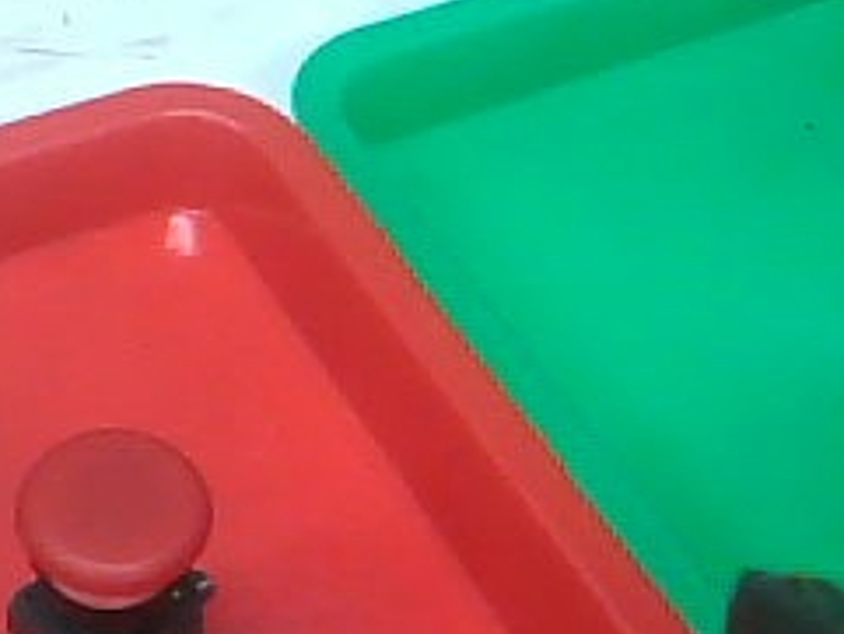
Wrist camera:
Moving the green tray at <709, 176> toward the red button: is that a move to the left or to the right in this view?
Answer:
Left
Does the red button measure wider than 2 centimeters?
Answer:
Yes
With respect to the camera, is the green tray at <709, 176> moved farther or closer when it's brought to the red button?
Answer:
Closer
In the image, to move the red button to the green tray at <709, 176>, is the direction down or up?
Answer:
Up
